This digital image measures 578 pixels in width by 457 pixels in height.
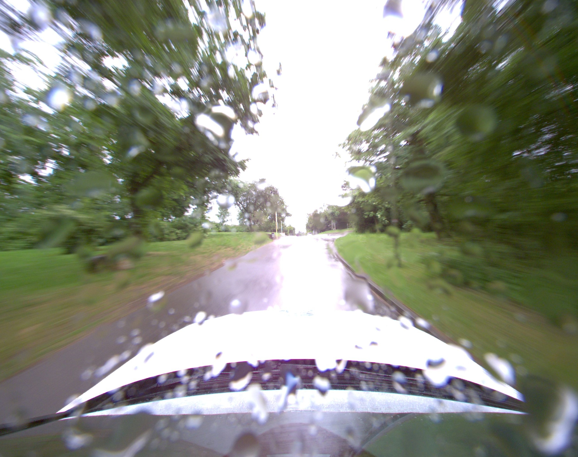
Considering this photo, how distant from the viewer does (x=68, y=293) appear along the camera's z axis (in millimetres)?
4206

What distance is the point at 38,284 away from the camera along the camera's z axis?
4.63 meters

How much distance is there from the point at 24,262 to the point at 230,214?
3831 centimetres

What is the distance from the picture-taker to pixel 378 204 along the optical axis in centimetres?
2139

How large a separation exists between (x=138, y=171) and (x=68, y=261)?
356 centimetres

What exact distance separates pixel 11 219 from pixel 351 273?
17.0 metres

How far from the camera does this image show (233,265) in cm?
873

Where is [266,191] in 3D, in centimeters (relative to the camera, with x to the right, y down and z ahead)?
(-313, -415, 2526)

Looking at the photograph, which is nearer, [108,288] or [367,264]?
[108,288]

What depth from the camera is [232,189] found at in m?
22.7

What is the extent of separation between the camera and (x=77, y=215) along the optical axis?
914 centimetres

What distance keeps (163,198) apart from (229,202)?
1856 cm

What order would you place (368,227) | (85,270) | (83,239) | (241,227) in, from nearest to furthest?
(85,270), (83,239), (368,227), (241,227)

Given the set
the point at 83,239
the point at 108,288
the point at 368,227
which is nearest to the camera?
the point at 108,288

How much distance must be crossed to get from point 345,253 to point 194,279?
6445mm

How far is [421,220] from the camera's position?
19574mm

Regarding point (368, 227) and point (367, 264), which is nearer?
point (367, 264)

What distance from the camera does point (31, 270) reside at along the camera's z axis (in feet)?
18.9

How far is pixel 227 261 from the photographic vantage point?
9.51 metres

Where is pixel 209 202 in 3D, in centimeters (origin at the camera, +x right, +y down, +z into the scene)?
(-873, -260, 2264)

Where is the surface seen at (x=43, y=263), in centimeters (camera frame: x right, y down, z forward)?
(-756, 108, 655)

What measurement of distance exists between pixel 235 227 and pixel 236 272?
40.1 m

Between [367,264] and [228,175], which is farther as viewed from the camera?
[228,175]
